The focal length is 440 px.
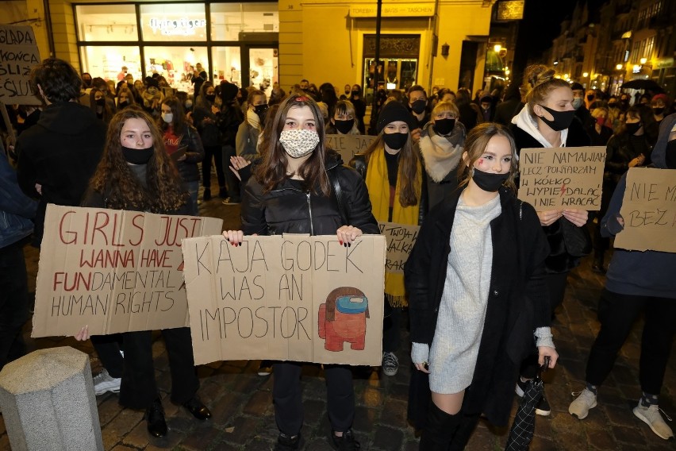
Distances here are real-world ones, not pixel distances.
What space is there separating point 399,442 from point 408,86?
46.4 ft

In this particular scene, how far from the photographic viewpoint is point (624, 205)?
3055 mm

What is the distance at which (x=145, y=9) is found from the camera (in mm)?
17344

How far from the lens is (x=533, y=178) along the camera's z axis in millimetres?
2861

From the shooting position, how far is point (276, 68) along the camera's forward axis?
1689cm

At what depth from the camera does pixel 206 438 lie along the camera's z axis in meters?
3.23

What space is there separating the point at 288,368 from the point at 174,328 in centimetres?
86

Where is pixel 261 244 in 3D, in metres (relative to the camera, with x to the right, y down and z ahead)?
(-0.42, 0.11, 2.46)

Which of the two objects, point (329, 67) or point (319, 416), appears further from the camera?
point (329, 67)

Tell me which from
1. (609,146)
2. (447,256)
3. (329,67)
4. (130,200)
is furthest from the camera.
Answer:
(329,67)

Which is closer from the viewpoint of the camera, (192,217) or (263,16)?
(192,217)

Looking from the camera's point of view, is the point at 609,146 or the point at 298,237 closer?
the point at 298,237

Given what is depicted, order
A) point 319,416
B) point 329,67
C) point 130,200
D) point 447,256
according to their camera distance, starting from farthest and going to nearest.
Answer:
point 329,67, point 319,416, point 130,200, point 447,256

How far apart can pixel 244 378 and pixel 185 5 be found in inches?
669

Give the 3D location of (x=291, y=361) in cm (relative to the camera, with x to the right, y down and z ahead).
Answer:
(-30, 87, 283)

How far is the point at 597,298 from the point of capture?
555cm

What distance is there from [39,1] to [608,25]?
57794 millimetres

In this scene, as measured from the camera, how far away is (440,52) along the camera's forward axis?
14844 millimetres

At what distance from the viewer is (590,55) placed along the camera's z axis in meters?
62.0

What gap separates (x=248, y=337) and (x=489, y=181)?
161 centimetres

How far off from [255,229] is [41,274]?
1181 millimetres

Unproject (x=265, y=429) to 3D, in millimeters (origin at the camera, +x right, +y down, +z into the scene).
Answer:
(-545, 1529, 3336)

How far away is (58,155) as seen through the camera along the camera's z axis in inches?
136
